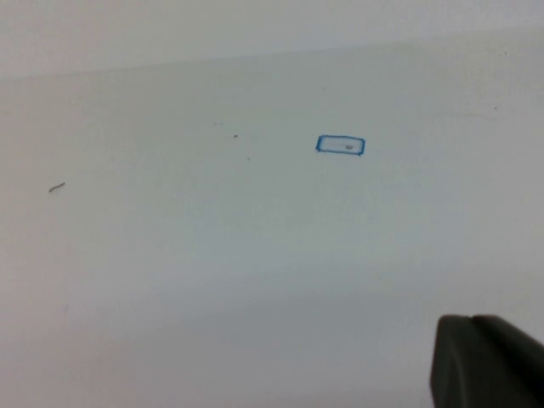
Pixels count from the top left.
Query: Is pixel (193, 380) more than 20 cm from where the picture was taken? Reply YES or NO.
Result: YES
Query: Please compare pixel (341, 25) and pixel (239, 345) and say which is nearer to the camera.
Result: pixel (239, 345)
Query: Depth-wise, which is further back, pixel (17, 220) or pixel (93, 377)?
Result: pixel (17, 220)
